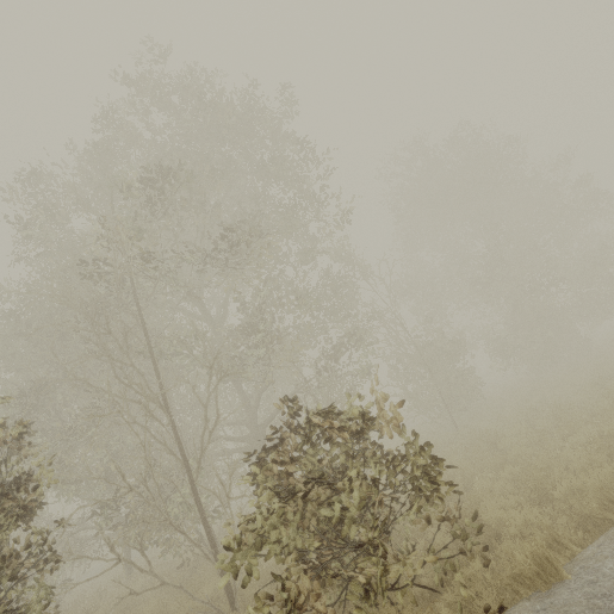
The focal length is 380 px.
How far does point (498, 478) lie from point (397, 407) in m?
6.29

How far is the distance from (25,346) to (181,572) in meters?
9.76

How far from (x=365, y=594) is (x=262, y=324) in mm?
8632

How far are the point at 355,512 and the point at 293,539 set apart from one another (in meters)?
0.99

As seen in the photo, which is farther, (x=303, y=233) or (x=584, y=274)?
(x=584, y=274)

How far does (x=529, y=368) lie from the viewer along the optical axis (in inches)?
883

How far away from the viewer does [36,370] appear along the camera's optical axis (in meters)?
15.6

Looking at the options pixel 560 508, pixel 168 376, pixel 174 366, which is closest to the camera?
pixel 560 508

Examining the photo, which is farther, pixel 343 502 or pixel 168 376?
pixel 168 376

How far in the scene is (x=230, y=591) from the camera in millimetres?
7383

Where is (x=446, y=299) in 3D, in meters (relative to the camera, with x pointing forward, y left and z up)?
(27.80, -10.20, 0.47)

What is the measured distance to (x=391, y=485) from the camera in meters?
4.94

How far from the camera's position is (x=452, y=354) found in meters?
20.2

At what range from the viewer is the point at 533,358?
22333 mm

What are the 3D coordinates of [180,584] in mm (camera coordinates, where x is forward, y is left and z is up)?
(7050, 2414, -5315)

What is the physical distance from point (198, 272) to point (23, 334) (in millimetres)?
7340

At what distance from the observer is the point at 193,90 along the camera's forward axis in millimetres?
15995

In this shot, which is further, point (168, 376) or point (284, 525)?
point (168, 376)

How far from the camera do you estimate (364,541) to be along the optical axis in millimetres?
4092

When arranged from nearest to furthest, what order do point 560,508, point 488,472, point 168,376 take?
point 560,508 → point 488,472 → point 168,376

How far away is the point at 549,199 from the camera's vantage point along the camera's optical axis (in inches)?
1071

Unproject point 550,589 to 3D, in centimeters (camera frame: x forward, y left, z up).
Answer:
(384, -257, -299)

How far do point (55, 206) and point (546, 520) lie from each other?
614 inches
